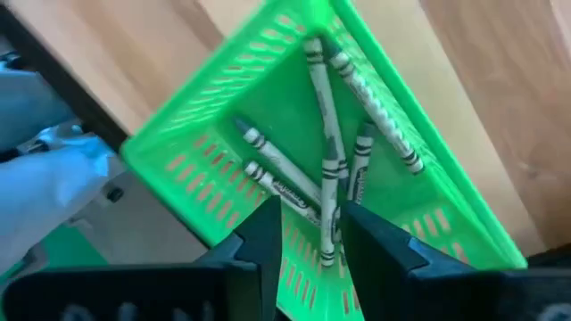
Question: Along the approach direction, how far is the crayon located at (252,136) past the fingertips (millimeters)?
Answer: 68

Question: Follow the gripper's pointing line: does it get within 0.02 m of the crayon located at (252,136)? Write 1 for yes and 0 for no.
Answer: 0

